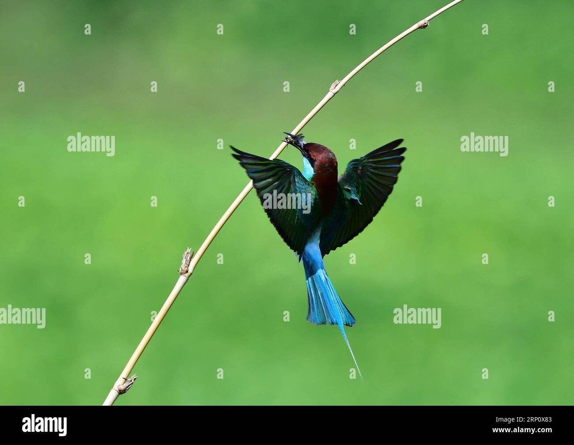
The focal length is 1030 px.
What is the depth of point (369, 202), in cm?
89.6
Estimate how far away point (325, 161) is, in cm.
85.0
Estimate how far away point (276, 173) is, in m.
0.814
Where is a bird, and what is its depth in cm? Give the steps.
Location: (322, 210)
Opposite edges: (322, 145), (361, 378)
Span in pixels = √((361 − 322)² + (378 − 145)²) = 236 px
Real span ≈ 20.0 cm
Depth = focal length × real span ÷ span in pixels = 1030 × 20.0 ÷ 236 = 87.3 cm
